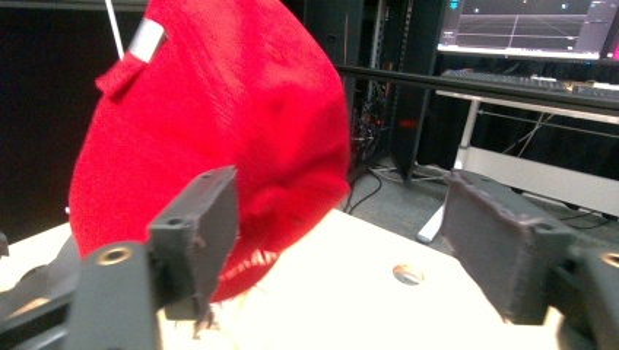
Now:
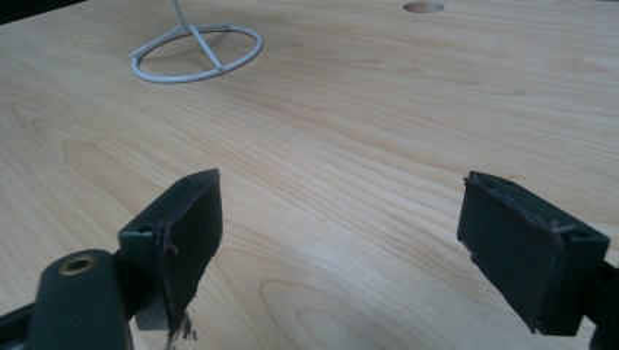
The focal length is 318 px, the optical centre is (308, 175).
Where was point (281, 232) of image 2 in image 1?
out of view
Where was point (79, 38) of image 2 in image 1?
hidden
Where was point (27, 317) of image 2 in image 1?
on the gripper
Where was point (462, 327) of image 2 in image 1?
out of view
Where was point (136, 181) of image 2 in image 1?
out of view
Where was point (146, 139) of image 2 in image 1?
out of view
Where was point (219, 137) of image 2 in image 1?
out of view
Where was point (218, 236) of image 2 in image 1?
on the gripper
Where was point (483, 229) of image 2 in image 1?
on the gripper
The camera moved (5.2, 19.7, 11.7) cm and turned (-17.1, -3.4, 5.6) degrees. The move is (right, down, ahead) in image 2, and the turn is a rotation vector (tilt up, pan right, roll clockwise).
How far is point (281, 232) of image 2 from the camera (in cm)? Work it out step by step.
In image 1: out of view, so can't triangulate
Depth: about 16.2 cm
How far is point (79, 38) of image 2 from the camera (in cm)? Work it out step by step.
In image 1: hidden, so can't triangulate
Depth: about 41.3 cm
